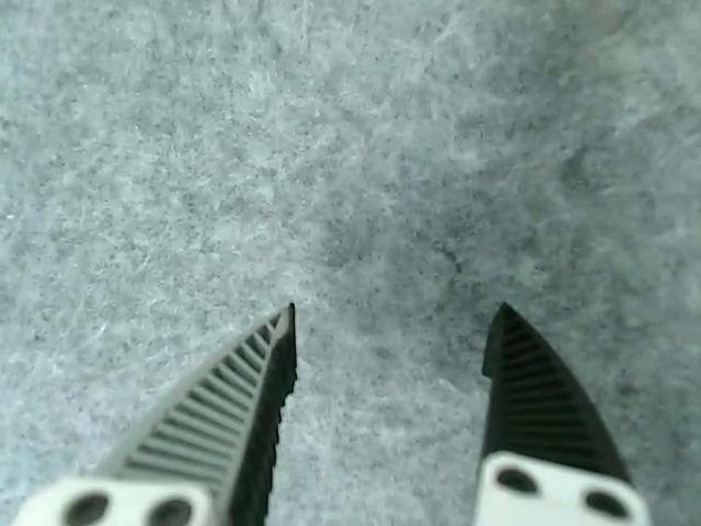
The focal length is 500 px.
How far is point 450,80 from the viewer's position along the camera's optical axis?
0.12m

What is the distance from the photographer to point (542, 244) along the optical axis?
0.13 meters

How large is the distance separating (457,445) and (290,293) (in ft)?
0.21

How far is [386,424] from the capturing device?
139 millimetres

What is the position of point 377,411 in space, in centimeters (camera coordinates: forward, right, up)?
(13.8, 1.0, -4.2)

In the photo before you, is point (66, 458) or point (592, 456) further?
point (66, 458)

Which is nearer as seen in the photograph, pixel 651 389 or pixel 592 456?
pixel 592 456

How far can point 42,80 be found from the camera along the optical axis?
4.97 inches

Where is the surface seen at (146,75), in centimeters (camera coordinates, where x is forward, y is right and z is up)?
(12.4, -4.8, 4.6)

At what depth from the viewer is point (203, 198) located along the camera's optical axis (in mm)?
129

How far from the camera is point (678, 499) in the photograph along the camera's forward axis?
0.461 feet

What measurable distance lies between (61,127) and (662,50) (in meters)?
0.15

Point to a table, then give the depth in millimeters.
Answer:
(330, 163), 125 millimeters

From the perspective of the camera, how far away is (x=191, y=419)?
93 millimetres

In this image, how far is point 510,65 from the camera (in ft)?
0.39

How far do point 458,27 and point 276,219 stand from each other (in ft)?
0.21

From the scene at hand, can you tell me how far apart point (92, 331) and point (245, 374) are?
2.34 inches
